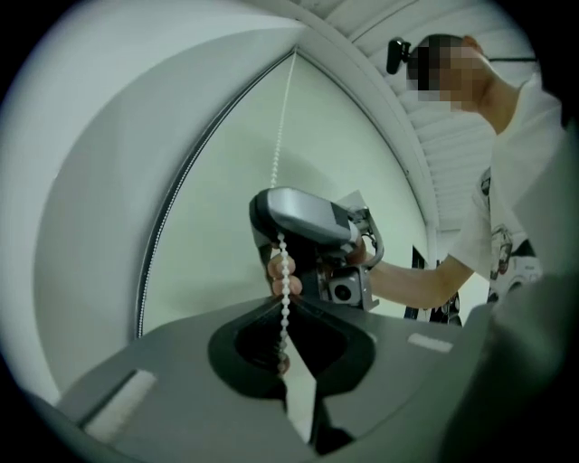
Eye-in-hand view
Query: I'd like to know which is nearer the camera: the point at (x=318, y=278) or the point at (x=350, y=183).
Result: the point at (x=318, y=278)
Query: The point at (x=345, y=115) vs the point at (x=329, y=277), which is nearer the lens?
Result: the point at (x=329, y=277)
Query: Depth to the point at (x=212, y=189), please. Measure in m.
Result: around 0.244 metres
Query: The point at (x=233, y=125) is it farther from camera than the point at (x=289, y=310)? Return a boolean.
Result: true
